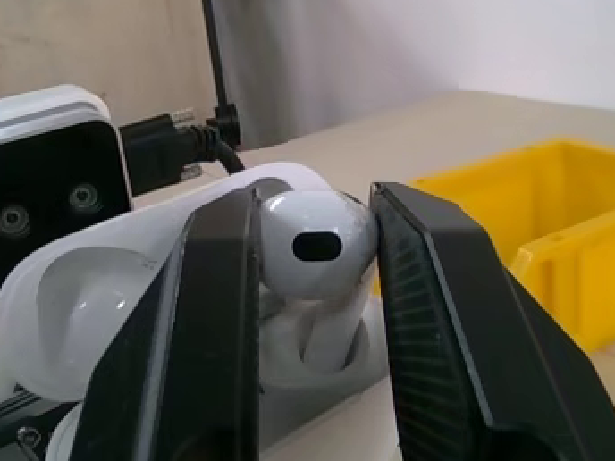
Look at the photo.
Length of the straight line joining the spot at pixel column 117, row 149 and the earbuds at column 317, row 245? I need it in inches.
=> About 3.9 inches.
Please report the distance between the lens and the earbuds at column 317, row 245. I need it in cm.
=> About 9.2 centimetres.
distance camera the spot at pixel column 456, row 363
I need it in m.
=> About 0.064 metres.
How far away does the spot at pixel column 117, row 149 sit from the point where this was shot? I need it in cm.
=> About 17.5 centimetres.
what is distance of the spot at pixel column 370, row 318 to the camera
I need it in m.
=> About 0.104 metres.
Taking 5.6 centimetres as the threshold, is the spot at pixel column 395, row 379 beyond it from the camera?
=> Yes.
